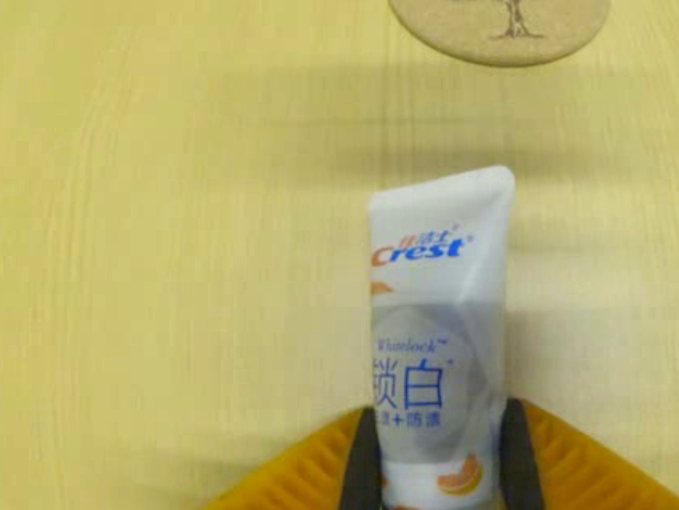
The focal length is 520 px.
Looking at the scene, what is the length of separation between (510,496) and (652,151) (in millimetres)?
154

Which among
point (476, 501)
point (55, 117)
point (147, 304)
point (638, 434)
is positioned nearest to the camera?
point (476, 501)

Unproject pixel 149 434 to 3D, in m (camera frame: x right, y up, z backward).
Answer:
(-0.078, -0.080, -0.182)

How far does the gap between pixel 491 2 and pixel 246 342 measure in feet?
0.615

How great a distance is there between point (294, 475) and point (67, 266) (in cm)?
15.0

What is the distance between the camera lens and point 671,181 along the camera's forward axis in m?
0.164

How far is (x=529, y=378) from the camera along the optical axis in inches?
6.34

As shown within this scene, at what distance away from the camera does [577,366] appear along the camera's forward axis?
6.26 inches

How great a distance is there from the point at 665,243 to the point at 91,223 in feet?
0.765

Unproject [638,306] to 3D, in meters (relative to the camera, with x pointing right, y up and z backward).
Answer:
(0.105, -0.023, -0.159)

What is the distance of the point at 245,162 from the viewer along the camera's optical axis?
0.197 metres

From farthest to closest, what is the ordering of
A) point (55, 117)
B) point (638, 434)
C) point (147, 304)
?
point (55, 117), point (147, 304), point (638, 434)

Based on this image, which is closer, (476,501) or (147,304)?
(476,501)

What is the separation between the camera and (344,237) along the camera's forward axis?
0.183 metres

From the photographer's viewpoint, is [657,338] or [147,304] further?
[147,304]

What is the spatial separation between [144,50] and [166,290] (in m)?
0.134

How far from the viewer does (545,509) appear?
8.9 centimetres

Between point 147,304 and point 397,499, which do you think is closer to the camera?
point 397,499

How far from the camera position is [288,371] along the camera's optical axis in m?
0.177

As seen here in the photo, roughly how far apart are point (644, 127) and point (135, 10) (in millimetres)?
261

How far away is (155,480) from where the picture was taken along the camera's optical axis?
177mm

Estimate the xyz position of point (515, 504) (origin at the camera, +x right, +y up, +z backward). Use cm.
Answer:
(3.4, -6.2, -9.3)

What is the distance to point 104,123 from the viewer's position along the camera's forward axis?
8.51 inches
